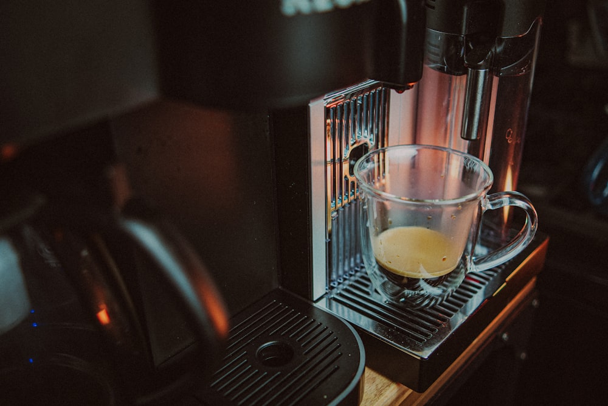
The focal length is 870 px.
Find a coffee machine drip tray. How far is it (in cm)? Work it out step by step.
Location: (433, 326)
Endpoints: (364, 341), (541, 268)
Size in pixels = √((541 - 364)² + (341 - 268)²) = 191 px
Actual size ≈ 12.2 cm
Depth = focal length × actual size / size in pixels = 870 × 12.2 / 191 = 55.6 cm
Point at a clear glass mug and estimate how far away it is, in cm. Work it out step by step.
Location: (429, 221)
Endpoints: (362, 212), (533, 234)
Size in pixels = √((533 - 362)² + (234 - 212)²) = 172 px
Actual size ≈ 11.0 cm
Depth = focal length × actual size / size in pixels = 870 × 11.0 / 172 = 55.6 cm
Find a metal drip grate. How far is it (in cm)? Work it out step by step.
Location: (409, 319)
Endpoints: (331, 310), (499, 285)
Size in pixels = √((499 - 331)² + (310 - 285)²) = 170 px
Actual size ≈ 10.9 cm
Depth = focal length × actual size / size in pixels = 870 × 10.9 / 170 = 55.8 cm
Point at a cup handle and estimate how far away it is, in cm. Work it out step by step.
Location: (518, 238)
Endpoints: (493, 267), (520, 193)
Size in pixels = √((520 - 493)² + (267 - 193)²) = 79 px
Actual size ≈ 5.0 cm
Depth = focal length × actual size / size in pixels = 870 × 5.0 / 79 = 55.1 cm
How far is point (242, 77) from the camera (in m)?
0.394
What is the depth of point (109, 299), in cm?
47.2
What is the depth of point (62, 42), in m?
0.364
